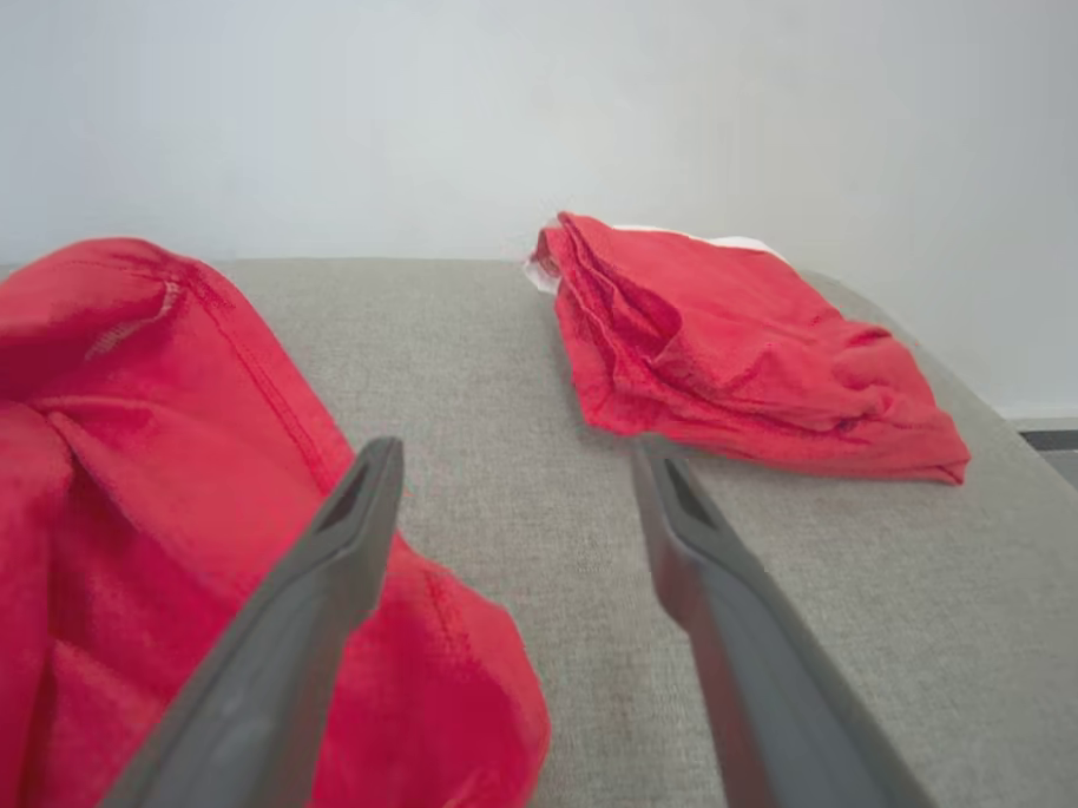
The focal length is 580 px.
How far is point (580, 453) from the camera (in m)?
0.229
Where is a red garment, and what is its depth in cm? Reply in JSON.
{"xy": [718, 359], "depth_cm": 19.7}
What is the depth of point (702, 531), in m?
0.086
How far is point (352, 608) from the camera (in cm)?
8.7
